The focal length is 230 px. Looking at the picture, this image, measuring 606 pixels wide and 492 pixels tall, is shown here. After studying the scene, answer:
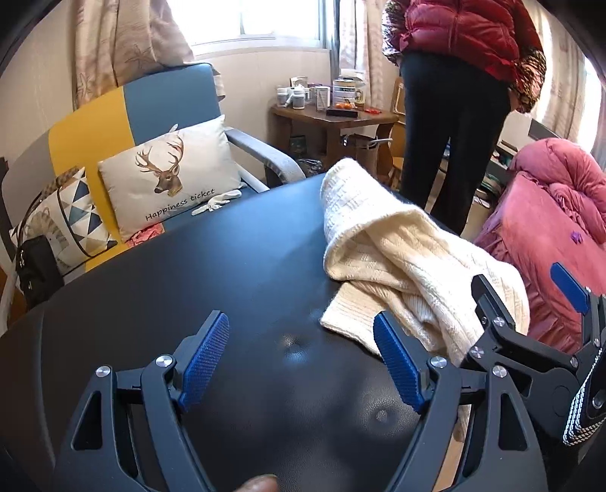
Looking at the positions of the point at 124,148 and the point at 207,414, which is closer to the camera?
the point at 207,414

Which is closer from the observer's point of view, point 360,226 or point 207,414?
point 207,414

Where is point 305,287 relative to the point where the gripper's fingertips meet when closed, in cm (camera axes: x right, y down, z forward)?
(0.8, 1.4, 18.4)

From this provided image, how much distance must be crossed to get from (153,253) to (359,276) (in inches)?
13.89

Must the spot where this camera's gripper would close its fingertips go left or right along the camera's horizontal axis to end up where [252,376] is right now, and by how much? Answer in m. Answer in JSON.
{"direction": "left", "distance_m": 0.054}

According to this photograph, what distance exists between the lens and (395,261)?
0.27m

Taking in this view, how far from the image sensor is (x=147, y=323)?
0.875ft

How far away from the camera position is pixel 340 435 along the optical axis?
18.1cm

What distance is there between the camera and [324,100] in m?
0.97

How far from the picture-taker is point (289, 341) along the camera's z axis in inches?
10.27

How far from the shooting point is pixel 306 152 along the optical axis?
1.09m

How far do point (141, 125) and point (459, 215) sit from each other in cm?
124.2

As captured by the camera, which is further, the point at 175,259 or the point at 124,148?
the point at 124,148

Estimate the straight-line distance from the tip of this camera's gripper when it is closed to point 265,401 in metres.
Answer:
0.15

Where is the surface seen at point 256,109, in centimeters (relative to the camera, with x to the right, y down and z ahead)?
(-25.8, -84.6, 117.3)

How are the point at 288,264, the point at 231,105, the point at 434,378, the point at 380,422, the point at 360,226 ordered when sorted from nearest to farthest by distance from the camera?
the point at 434,378, the point at 380,422, the point at 360,226, the point at 288,264, the point at 231,105

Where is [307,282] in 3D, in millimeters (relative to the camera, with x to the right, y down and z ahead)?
(10, 42, 322)

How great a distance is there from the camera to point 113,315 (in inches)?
10.55

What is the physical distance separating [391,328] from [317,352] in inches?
7.02

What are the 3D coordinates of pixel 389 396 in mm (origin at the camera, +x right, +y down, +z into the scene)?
(99, 161, 209)

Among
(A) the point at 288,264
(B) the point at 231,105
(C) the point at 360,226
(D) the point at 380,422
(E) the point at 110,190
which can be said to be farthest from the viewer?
(B) the point at 231,105

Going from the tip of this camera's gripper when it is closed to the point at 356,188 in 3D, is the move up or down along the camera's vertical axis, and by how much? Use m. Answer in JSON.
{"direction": "up", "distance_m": 0.128}

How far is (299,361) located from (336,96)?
3.952 ft

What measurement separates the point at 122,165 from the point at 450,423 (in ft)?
2.97

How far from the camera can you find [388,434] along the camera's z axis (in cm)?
17.7

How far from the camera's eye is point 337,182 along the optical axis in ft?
1.14

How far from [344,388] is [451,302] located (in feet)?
0.51
